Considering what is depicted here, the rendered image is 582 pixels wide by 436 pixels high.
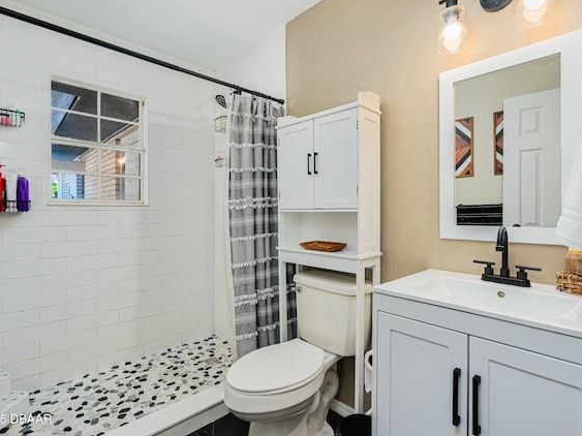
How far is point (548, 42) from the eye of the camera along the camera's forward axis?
120 cm

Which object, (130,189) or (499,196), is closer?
(499,196)

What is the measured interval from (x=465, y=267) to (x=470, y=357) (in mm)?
535

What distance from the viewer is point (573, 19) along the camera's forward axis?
45.5 inches

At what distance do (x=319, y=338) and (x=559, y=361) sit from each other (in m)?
1.13

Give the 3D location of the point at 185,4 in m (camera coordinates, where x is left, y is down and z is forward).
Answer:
(0.70, -1.41, 2.09)

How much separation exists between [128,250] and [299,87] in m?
1.86

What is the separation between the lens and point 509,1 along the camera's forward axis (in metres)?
1.29

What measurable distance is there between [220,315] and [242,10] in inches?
100

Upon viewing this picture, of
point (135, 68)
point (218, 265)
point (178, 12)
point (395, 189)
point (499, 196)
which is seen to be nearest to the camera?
point (499, 196)

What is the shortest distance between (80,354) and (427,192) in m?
2.63

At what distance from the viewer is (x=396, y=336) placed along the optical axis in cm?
120

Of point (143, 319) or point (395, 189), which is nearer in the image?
point (395, 189)

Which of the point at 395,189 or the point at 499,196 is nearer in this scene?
the point at 499,196

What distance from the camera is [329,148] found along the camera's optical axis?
1.71 metres

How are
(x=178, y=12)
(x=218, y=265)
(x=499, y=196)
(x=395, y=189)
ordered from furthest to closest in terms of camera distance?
1. (x=218, y=265)
2. (x=178, y=12)
3. (x=395, y=189)
4. (x=499, y=196)

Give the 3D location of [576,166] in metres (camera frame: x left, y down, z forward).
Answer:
(-0.90, -0.16, 0.96)

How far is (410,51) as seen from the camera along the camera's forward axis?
63.4 inches

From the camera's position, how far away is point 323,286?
5.73 feet

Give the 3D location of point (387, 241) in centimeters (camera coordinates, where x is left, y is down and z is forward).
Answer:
(-53, 13, 172)

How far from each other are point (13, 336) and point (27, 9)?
2.19 metres

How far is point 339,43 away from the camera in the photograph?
6.43 ft

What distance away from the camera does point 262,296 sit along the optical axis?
7.03ft
